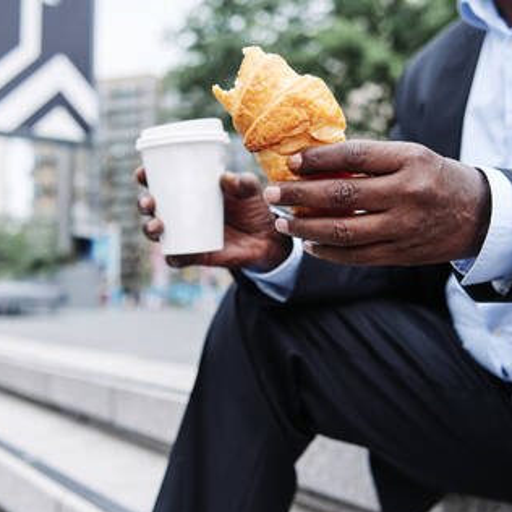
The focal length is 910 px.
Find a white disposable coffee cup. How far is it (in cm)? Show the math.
Position in the image: (187, 182)
Edges: (180, 122), (193, 251)
Size in pixels = sqrt((193 - 180)**2 + (251 - 122)**2) = 130 px
Real size ~ 11.8 cm
Depth = focal length * real size / size in pixels = 910 * 11.8 / 130 = 82.6 cm
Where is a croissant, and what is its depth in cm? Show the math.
Position in the image: (281, 112)
Edges: (242, 51), (311, 213)
Size in pixels = sqrt((311 - 242)**2 + (213 - 51)**2) = 176 px
Real size ~ 13.0 cm
Depth = focal length * real size / size in pixels = 910 * 13.0 / 176 = 67.2 cm
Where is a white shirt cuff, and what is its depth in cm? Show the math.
Position in the image: (499, 238)
Edges: (494, 289), (509, 180)
Size in pixels = sqrt((509 - 494)**2 + (289 - 180)**2) = 110 px
Real size ~ 7.8 cm
Depth = focal length * real size / size in pixels = 910 * 7.8 / 110 = 64.5 cm
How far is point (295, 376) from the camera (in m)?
0.890
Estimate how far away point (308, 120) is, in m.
0.660
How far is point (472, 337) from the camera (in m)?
0.877
